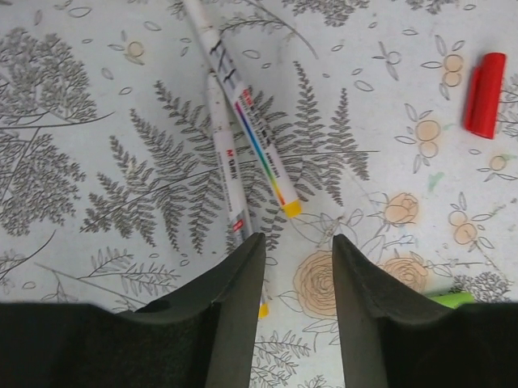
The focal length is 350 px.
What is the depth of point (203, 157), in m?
0.183
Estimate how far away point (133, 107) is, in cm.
17.9
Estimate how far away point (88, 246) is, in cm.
18.8
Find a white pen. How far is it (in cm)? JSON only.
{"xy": [253, 123], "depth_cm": 17.4}
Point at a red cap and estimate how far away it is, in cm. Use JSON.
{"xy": [487, 74], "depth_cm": 17.5}
